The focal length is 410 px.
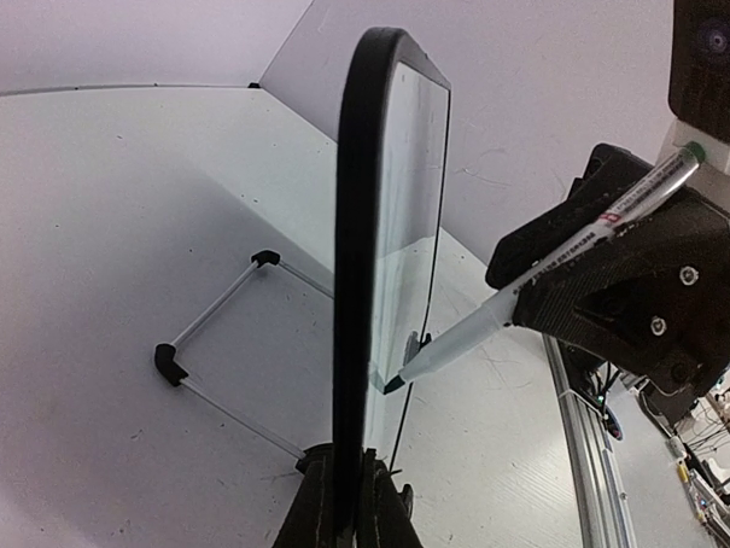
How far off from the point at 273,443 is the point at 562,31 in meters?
0.786

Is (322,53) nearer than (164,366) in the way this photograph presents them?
No

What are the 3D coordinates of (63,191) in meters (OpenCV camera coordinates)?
(-0.224, -0.061, 0.244)

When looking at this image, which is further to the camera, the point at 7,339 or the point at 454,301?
the point at 454,301

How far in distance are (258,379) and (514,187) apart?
64.2 cm

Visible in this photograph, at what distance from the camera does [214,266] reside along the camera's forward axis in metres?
0.300

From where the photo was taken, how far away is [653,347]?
4.72 inches

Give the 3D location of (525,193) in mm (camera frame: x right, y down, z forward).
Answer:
(306, -151, 732)

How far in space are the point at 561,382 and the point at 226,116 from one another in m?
0.632

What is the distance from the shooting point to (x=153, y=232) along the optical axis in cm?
28.2

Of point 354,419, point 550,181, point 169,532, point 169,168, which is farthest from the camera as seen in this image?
point 550,181

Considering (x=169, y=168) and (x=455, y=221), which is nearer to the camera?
(x=169, y=168)

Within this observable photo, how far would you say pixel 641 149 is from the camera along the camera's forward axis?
643mm

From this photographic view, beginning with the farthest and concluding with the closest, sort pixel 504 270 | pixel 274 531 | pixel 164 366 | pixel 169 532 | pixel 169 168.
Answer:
pixel 169 168
pixel 164 366
pixel 274 531
pixel 169 532
pixel 504 270

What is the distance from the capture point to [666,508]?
49.1cm

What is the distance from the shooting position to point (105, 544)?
0.398ft

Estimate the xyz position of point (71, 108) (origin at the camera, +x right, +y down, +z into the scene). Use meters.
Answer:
(-0.292, -0.165, 0.314)

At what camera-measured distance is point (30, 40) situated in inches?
10.46

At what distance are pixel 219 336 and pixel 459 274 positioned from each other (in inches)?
17.80

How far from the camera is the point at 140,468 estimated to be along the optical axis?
0.158 meters

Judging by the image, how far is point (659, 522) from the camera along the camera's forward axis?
17.43 inches

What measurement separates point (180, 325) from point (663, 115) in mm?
850

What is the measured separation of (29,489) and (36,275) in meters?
0.126
